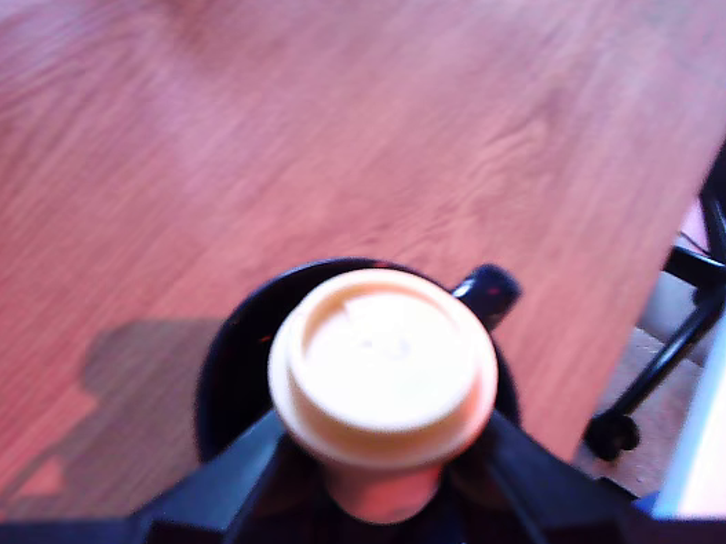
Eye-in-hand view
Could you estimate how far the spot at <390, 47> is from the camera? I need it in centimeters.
The camera is 34.4 centimeters from the spot at <390, 47>.
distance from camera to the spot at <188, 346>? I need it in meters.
Roughly 0.251 meters from the viewpoint.
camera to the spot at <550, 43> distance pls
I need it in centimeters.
36.6 centimeters.
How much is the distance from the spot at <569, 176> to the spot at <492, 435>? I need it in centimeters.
That's roughly 24.7 centimeters.
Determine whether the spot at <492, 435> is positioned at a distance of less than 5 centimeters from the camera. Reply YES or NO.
NO
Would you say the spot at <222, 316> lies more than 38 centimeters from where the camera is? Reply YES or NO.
NO
